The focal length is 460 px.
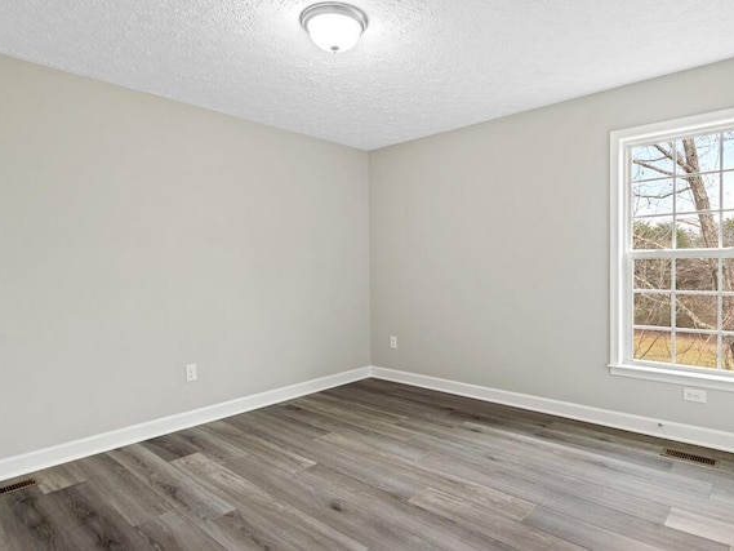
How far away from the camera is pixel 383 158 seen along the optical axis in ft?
15.7

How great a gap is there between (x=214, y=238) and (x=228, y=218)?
0.21 meters

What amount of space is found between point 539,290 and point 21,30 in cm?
374

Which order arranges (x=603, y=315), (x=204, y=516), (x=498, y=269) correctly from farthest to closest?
(x=498, y=269), (x=603, y=315), (x=204, y=516)

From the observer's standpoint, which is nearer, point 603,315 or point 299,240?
point 603,315

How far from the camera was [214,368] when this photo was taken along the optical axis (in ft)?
12.1

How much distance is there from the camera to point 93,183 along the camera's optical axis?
3.06m

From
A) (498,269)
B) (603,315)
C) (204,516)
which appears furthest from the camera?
(498,269)

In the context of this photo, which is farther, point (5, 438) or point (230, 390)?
point (230, 390)

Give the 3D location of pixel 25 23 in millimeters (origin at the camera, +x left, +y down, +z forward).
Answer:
(1752, -1291, 2386)

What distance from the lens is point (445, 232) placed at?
4315 millimetres

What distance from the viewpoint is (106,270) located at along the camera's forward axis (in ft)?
10.2

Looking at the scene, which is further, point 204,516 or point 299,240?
point 299,240

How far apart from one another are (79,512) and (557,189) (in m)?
3.69

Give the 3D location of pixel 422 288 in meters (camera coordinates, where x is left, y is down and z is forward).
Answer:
(-0.55, 0.13, 4.53)

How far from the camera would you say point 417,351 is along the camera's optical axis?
4.57 meters

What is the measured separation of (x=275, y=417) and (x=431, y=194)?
2467mm

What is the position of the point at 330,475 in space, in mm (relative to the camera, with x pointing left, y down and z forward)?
(209, 1165, 2666)

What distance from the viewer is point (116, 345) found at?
316cm

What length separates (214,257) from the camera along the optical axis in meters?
3.68

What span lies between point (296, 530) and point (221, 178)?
2.67 metres

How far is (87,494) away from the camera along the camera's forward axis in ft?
8.17

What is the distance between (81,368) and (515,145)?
11.8 ft
